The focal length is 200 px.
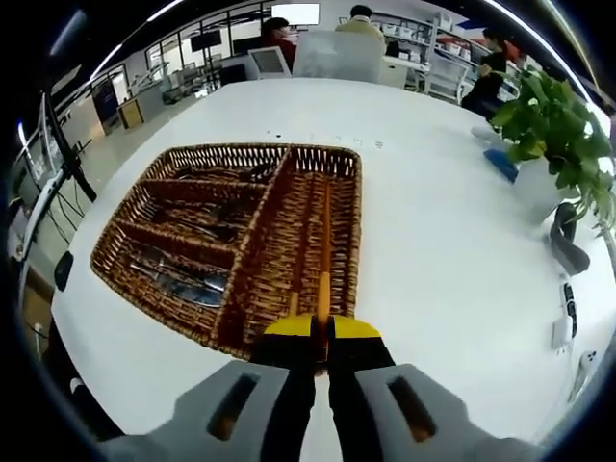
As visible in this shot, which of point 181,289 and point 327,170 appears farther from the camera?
point 327,170

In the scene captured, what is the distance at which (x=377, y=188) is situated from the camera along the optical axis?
28.7 cm

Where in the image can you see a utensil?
(325, 252)

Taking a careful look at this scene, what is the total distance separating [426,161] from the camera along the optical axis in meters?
0.339

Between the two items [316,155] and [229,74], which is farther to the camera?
[229,74]

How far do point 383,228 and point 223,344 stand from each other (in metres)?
0.212

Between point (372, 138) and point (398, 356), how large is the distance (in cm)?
38.0

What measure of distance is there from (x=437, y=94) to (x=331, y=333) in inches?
107.12

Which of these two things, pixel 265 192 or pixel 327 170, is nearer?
pixel 265 192

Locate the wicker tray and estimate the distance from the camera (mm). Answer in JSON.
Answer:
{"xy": [248, 279], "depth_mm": 180}

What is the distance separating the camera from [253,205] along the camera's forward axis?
24.0 cm

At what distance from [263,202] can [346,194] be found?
4.65 inches

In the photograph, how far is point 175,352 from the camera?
14.2 centimetres

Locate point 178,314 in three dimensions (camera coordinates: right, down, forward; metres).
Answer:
(-0.151, 0.097, 0.164)

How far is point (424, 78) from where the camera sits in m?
1.653

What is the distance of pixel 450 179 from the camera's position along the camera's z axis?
0.310 meters

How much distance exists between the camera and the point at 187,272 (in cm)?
19.5

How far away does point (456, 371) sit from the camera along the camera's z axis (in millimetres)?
132

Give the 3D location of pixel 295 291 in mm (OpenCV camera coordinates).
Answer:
(-22, 65, 190)
